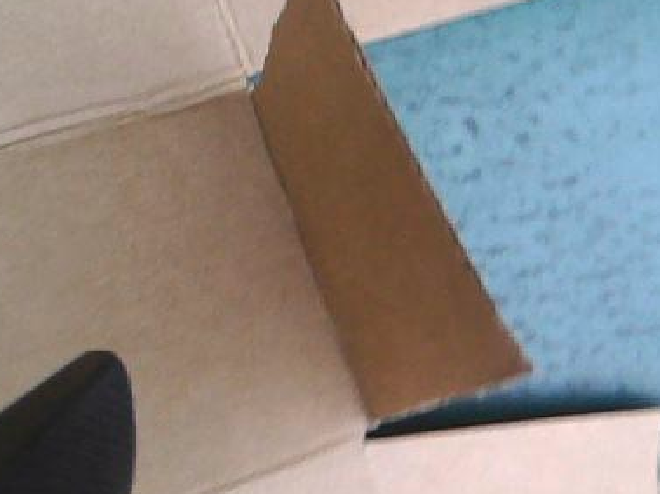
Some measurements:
Prompt: From this vantage point, how far off is the point at x=540, y=4, in cm? Leave out the unit.
Response: 23.9

Prompt: Report the depth value at the point at x=498, y=300. Use cm. Leave out the unit.
Response: 24.3

Prompt: What is the depth value of the point at x=94, y=380, in cm? Leave out the unit.
Response: 11.1

Prompt: Please tell me the depth of the point at x=324, y=239 as seen from the camera. Use cm. Leave out the unit.
Response: 21.7

Prompt: what is distance between the point at x=61, y=267 and the point at x=94, y=380
Use cm. Leave out the unit.
Response: 11.8

Prompt: The point at x=281, y=308 — depth, in cm? Leave out the unit.
Response: 23.3

Prompt: Where along the depth axis is the point at x=563, y=246, counting from the camera, in cm? Leave out the unit.
Response: 24.6

Prompt: Give me the depth of the point at x=61, y=267. Use cm. Leave out the unit.
Response: 22.2

